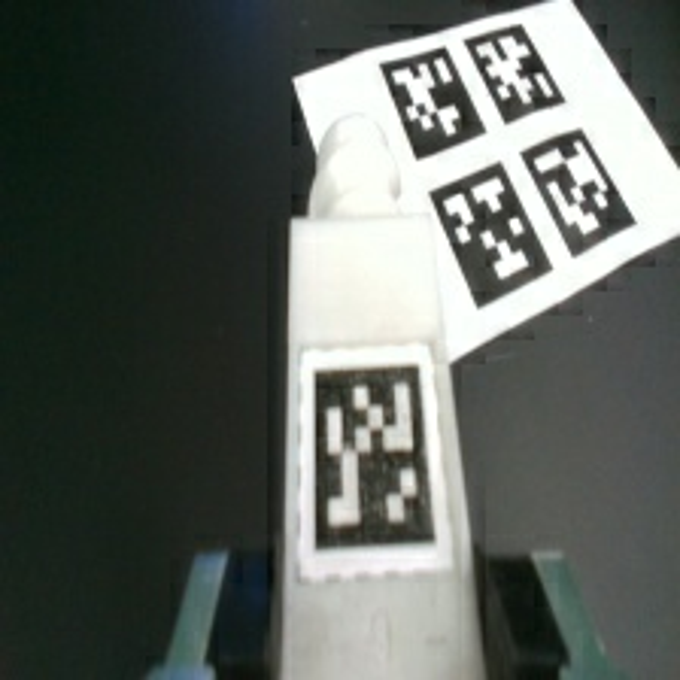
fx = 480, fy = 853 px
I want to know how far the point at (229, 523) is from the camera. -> 7.1 in
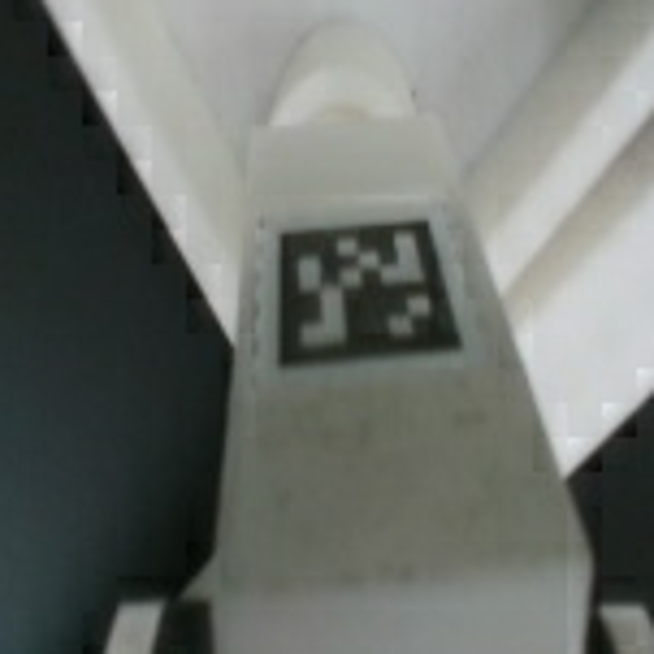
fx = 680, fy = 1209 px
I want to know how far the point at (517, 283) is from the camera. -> 5.0 in
